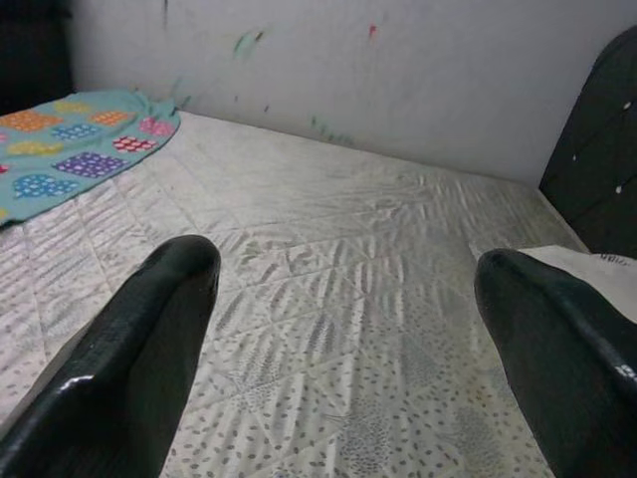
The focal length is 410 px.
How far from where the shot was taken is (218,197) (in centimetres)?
90.9

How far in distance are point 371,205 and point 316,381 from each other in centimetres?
57.2

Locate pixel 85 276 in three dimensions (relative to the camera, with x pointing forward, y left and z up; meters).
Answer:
(0.619, 0.368, -0.060)

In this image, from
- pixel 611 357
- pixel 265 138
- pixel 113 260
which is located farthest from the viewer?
pixel 265 138

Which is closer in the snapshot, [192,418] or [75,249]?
[192,418]

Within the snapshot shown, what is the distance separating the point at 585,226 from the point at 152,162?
3.647 feet

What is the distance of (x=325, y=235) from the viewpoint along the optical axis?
84.4 centimetres

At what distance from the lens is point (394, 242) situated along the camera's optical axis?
0.870 m

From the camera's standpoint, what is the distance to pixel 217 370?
0.507 meters

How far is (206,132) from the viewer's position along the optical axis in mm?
1273

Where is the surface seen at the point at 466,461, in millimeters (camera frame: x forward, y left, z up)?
(461, -165, -258)

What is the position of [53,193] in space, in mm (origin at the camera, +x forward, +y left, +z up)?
(810, 546, 89)

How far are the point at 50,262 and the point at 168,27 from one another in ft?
3.394

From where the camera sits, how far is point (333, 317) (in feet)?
2.072

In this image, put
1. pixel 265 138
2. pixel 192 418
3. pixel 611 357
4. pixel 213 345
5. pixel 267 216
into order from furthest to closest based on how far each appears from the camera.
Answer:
pixel 265 138
pixel 267 216
pixel 213 345
pixel 192 418
pixel 611 357

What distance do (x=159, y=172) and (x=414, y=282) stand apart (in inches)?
25.73

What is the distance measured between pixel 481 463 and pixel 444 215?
2.183 feet

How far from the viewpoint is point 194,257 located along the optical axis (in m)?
0.087

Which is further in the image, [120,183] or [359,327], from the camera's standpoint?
[120,183]

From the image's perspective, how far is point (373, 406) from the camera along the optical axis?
50.3 cm

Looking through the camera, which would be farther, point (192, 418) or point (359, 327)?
point (359, 327)

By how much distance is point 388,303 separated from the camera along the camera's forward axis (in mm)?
687

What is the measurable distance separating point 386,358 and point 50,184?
767 mm
